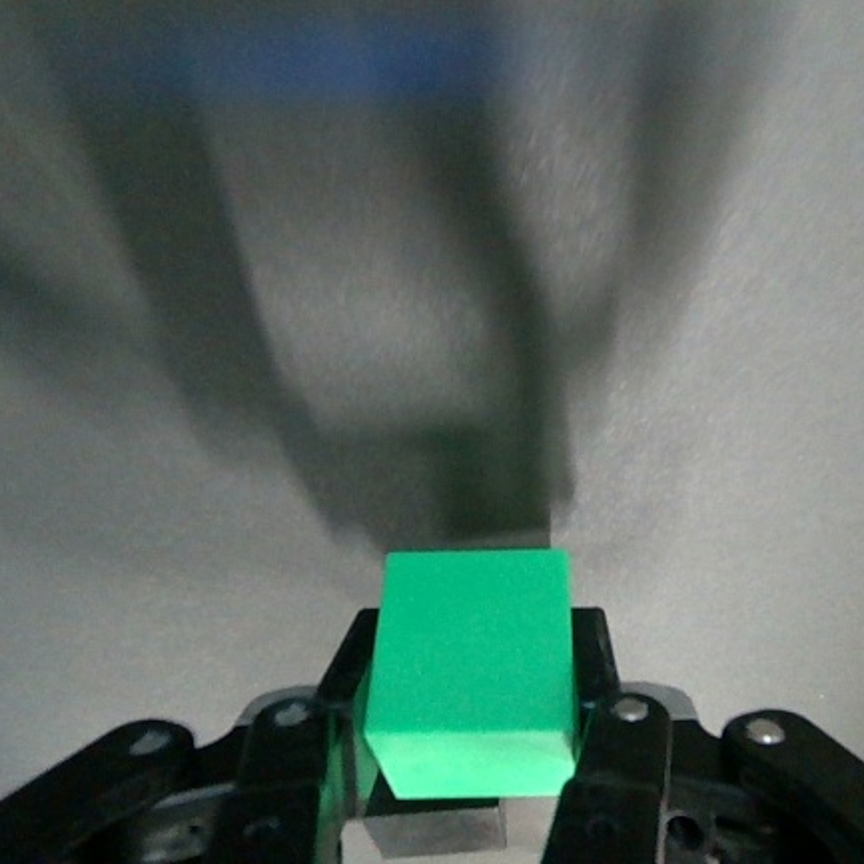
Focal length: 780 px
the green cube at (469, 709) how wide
3.5 cm
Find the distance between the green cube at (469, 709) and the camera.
12.9 cm
